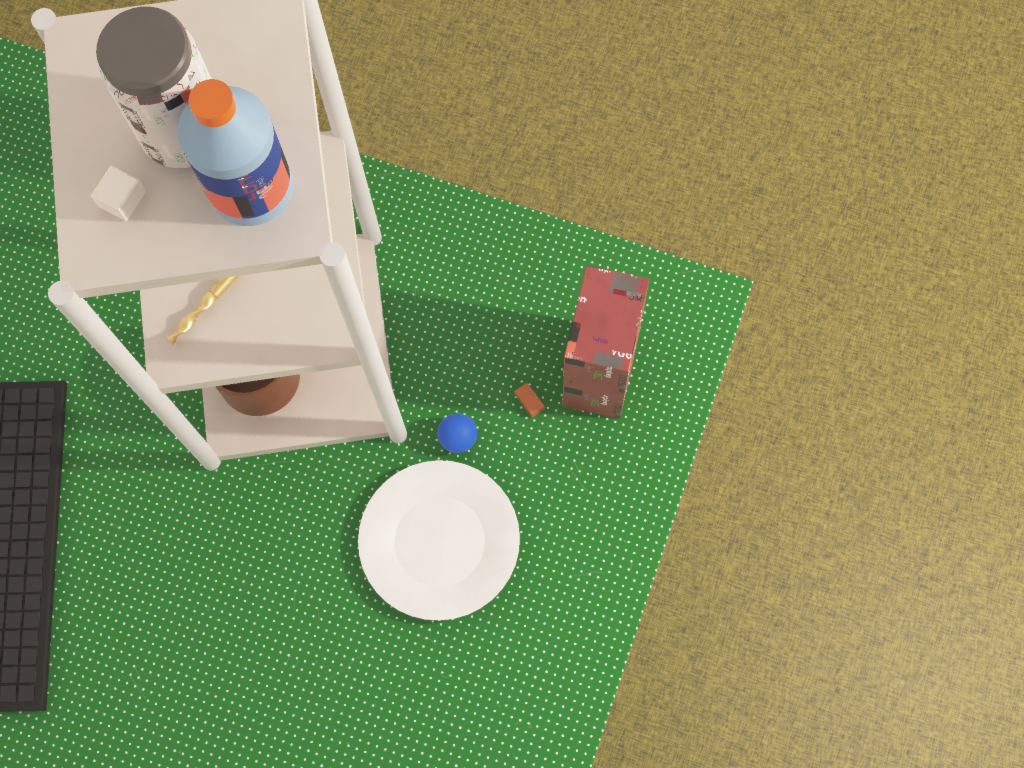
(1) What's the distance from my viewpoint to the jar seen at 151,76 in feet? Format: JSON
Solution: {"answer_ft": 3.5}
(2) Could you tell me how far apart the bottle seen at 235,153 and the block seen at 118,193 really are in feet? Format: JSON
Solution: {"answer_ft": 0.4}
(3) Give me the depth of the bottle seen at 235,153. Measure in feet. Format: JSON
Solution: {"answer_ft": 3.5}
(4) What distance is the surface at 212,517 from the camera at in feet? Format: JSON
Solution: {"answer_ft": 5.5}
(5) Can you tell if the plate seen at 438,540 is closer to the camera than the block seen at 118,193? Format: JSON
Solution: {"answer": false}
